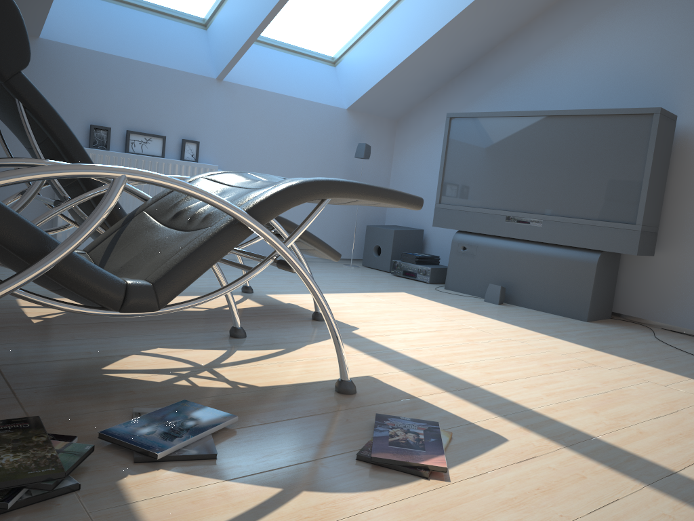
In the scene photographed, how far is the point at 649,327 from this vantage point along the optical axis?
4.12 metres

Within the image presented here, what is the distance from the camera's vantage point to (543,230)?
4380mm

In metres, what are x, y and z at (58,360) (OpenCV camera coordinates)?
(-0.98, 0.34, 2.04)

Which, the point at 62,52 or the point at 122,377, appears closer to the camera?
the point at 122,377

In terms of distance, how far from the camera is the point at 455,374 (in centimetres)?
243

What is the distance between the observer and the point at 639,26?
14.2ft

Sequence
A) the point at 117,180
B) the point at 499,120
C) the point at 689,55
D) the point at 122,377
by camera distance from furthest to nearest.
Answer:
the point at 499,120 > the point at 689,55 > the point at 122,377 > the point at 117,180

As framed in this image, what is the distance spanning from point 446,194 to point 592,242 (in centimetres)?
131

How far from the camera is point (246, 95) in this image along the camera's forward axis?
16.9 ft

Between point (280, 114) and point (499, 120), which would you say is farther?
point (280, 114)

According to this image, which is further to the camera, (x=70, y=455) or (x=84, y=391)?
(x=84, y=391)

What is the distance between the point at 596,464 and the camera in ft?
5.50

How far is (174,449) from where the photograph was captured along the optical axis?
4.67 ft

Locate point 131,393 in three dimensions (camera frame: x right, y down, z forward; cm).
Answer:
(-65, 40, 181)

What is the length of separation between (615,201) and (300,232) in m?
2.89

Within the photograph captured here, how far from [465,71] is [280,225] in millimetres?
3391

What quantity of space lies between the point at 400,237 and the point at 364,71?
5.22 feet

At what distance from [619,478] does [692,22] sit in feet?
12.0

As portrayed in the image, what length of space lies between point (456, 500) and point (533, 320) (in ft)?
8.93

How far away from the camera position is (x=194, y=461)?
1.42 m

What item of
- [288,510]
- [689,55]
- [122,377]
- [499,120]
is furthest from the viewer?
[499,120]

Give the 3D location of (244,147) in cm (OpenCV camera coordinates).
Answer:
(-89, -98, 521)

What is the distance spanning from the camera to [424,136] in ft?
19.6
